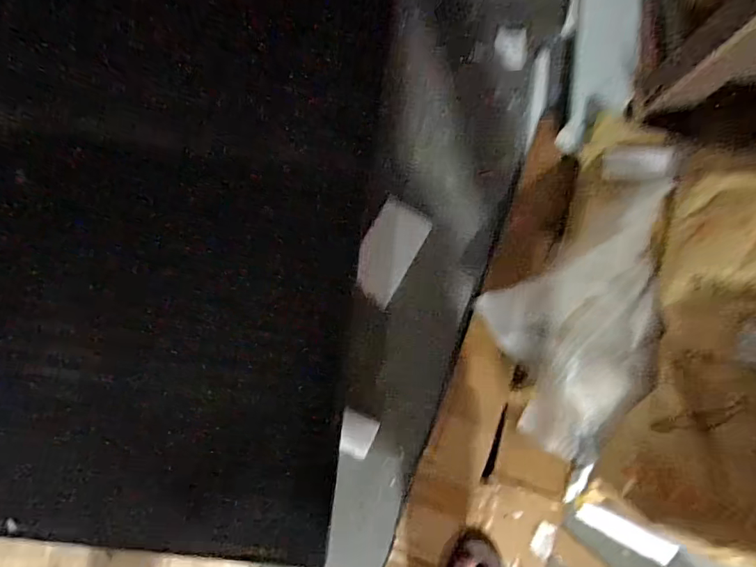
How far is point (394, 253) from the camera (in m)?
0.900
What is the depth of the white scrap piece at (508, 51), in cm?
97.5
